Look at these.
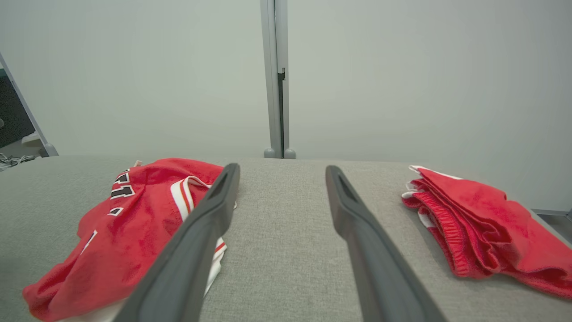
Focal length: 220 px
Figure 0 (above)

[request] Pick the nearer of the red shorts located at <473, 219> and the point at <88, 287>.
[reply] point at <88, 287>
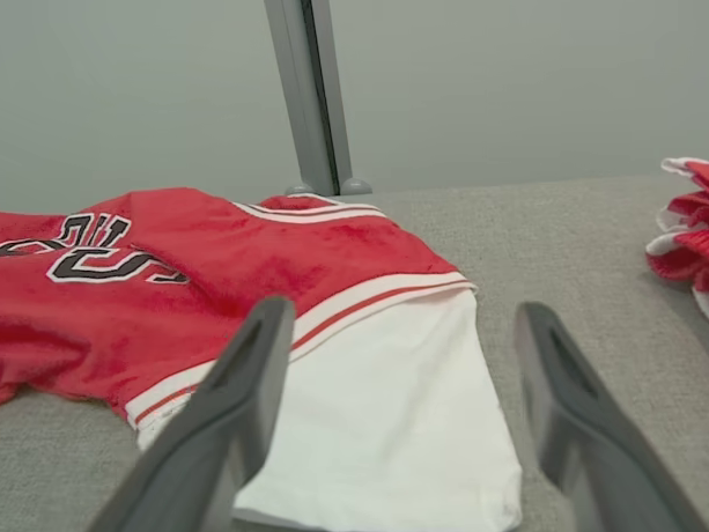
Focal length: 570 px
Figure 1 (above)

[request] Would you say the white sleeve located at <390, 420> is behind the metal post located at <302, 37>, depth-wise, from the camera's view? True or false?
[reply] false
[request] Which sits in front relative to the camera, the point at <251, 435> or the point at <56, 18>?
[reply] point at <251, 435>
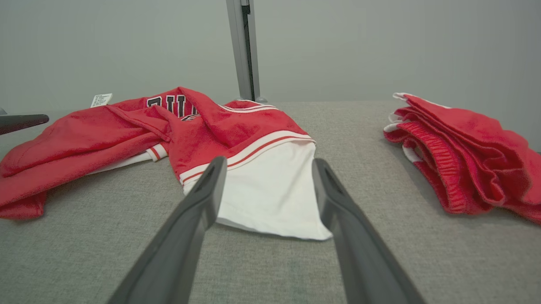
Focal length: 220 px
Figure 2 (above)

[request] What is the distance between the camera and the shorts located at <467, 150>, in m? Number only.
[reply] 0.172
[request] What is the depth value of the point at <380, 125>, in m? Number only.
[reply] 0.303
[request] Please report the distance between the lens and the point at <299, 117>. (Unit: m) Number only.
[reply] 0.328
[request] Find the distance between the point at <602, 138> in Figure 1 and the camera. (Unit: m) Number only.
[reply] 0.638
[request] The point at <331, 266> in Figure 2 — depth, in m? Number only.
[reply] 0.152
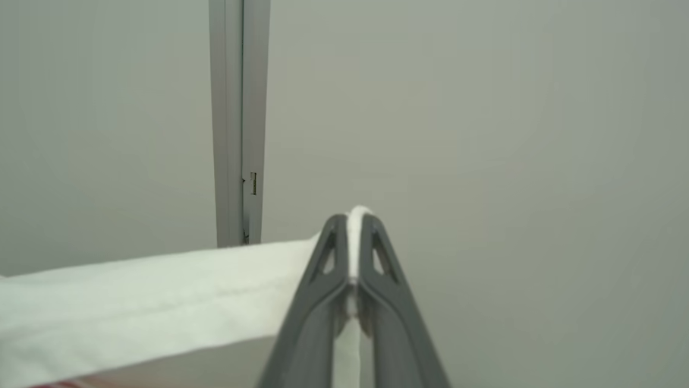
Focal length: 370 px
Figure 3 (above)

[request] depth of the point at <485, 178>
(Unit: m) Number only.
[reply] 0.496
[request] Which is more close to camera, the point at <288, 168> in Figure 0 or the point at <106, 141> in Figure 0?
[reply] point at <288, 168> in Figure 0
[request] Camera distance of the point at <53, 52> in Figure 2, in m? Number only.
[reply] 0.650
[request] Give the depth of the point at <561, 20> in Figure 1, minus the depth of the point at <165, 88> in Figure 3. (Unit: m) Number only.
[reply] 0.103
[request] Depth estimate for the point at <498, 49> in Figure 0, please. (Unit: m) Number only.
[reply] 0.526
